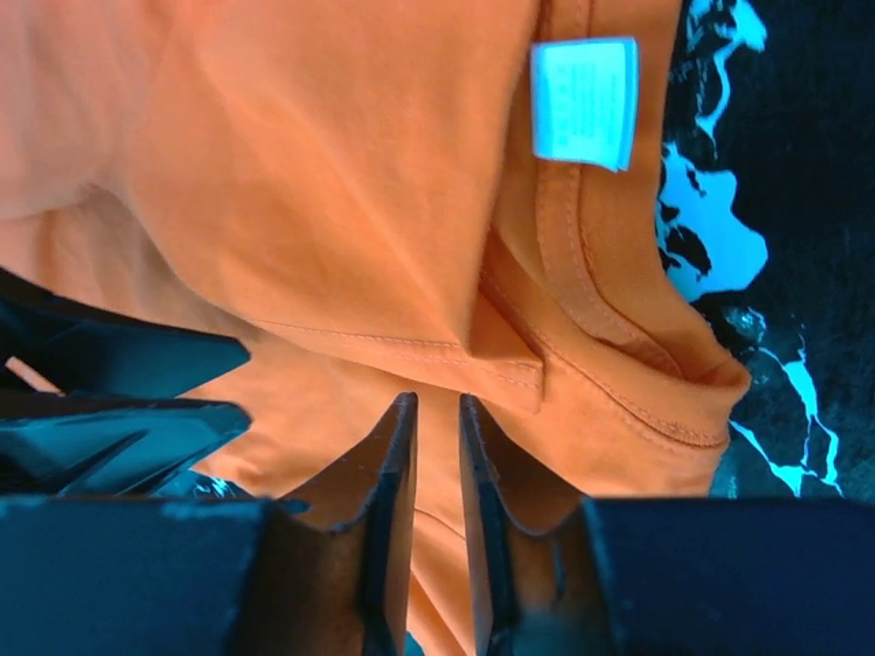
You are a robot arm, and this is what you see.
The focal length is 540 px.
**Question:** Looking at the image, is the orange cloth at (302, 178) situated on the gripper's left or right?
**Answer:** Easy: left.

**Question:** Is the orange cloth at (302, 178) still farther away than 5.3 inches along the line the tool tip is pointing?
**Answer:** No.

